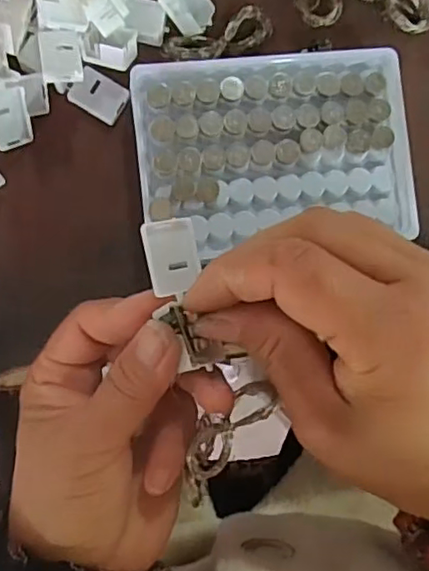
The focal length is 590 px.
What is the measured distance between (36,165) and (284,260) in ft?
0.541

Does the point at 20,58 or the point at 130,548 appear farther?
the point at 20,58

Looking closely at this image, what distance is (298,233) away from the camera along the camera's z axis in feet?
0.627

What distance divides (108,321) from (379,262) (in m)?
0.102

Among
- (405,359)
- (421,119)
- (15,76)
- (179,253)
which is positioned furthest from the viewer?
(421,119)

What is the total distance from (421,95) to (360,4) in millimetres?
57

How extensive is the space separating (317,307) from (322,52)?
176 mm

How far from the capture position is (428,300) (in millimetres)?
174

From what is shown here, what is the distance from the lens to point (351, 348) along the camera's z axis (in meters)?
0.173

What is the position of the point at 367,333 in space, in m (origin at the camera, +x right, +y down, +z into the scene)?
(0.043, 0.014, 0.170)

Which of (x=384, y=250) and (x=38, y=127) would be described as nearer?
(x=384, y=250)

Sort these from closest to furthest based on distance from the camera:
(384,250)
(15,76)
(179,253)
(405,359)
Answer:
(405,359) < (384,250) < (179,253) < (15,76)

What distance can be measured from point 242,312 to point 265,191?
101mm

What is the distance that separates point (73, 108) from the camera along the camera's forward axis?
0.296m

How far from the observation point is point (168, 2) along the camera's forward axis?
289mm

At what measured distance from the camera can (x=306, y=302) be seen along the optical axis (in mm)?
177

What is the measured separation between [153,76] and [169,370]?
0.149 m

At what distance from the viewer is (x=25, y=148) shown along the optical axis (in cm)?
29.0

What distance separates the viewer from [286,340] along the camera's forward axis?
0.655 feet

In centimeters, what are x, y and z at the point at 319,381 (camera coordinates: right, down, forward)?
(3.4, 3.1, 19.5)

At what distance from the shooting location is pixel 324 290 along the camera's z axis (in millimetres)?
173

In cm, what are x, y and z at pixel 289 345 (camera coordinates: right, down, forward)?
(2.5, 2.0, 19.9)

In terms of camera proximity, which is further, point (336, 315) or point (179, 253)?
point (179, 253)
